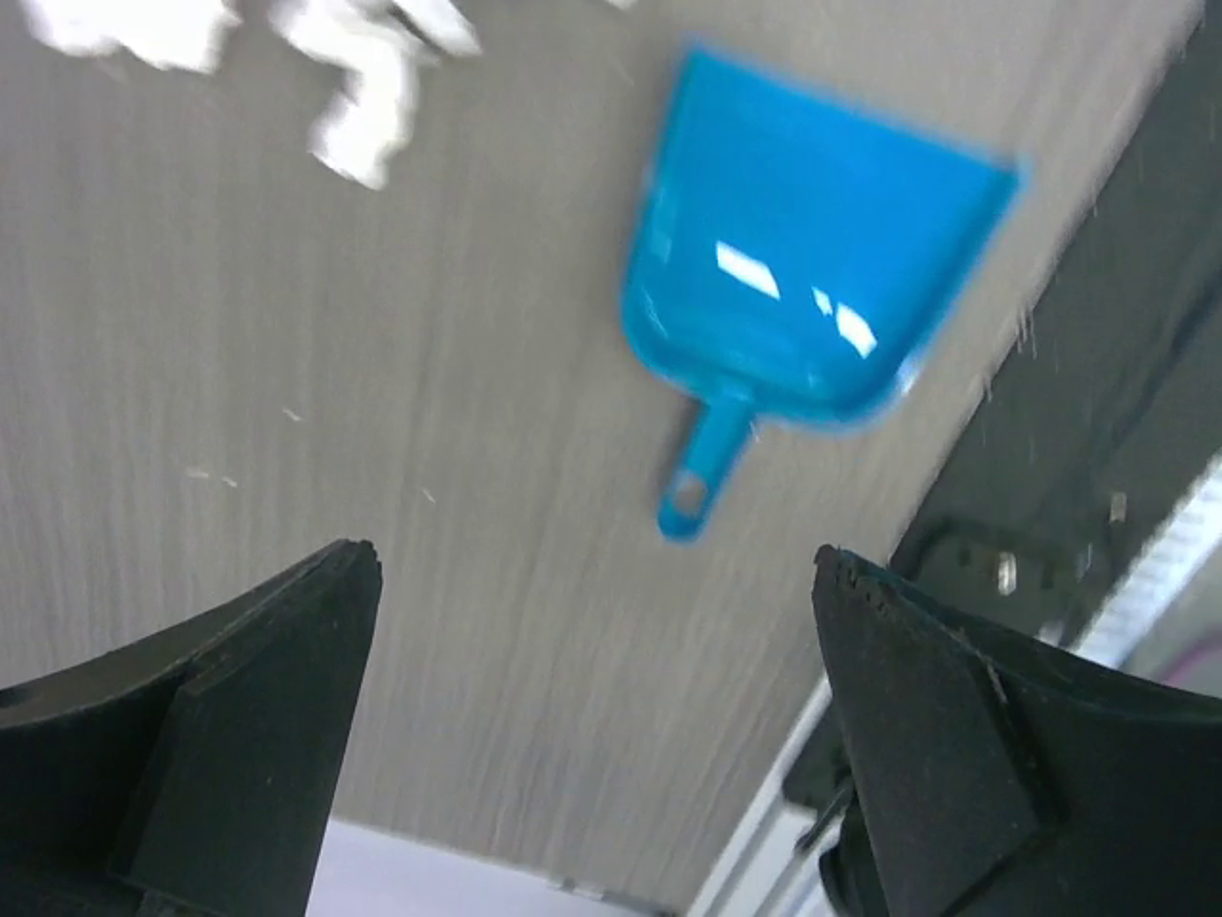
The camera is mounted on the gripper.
If you scatter-plot the objects' pixel coordinates on matplotlib's default y-up axes without inverting them, which of the blue dustpan or the handle is plotted higher? Answer: the handle
If someone accidentally deleted half the image and the blue dustpan survived, which half went, left or right? Answer: left
